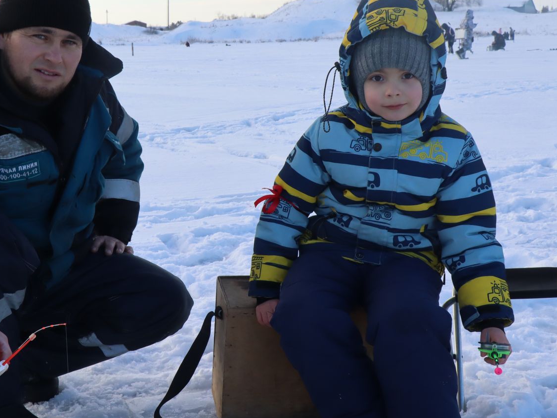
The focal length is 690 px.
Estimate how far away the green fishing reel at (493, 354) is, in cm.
182.3
